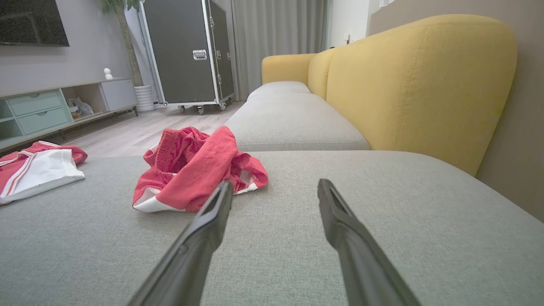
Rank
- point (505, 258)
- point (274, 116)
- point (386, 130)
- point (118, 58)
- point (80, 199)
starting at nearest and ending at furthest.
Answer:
point (505, 258)
point (80, 199)
point (386, 130)
point (274, 116)
point (118, 58)

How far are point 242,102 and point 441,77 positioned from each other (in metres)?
3.211

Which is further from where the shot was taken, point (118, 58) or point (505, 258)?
point (118, 58)

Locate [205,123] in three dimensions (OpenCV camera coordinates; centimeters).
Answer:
(-75.2, -51.9, 233.9)

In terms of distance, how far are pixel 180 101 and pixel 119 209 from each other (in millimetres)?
2719

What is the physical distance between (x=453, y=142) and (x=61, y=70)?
3.318 meters

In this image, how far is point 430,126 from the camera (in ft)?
1.886

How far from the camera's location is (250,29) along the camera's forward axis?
3.244 m

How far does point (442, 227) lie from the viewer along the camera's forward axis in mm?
253

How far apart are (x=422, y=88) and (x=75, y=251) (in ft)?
2.501

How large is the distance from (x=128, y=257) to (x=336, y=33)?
3090 mm

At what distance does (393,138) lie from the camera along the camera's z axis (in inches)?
24.77

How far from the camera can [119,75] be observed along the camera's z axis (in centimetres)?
290.4

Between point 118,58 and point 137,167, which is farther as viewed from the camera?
point 118,58

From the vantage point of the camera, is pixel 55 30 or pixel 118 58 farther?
pixel 118 58

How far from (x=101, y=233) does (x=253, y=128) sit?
1.843 ft

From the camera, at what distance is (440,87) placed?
0.529 m

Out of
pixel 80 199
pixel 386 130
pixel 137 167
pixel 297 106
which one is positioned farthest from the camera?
pixel 297 106

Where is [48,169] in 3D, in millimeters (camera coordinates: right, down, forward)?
(-429, 0, 384)

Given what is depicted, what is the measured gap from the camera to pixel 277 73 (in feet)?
8.908

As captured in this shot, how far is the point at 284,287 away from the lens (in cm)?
19.6

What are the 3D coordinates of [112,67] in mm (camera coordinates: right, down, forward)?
(-2185, -1400, 2794)

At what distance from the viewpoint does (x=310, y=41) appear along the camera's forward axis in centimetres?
329.9
